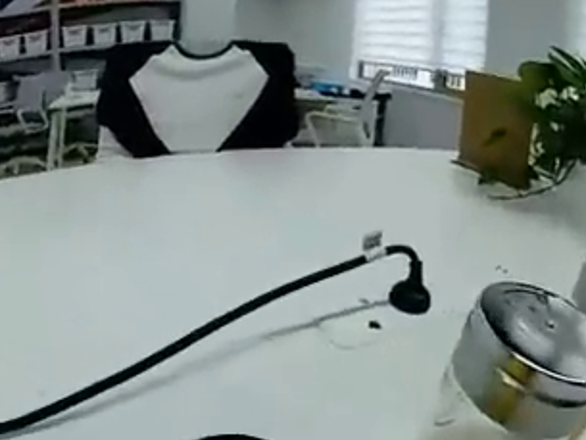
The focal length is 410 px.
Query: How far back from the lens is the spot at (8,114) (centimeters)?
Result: The depth is 309.2cm.
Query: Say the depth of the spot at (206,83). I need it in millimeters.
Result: The depth is 892mm.
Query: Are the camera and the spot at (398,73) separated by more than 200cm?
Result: yes
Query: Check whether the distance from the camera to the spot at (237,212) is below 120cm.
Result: yes
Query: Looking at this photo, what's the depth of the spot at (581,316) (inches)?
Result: Close to 4.5in.
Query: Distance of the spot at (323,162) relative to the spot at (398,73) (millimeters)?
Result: Estimated: 2966mm.
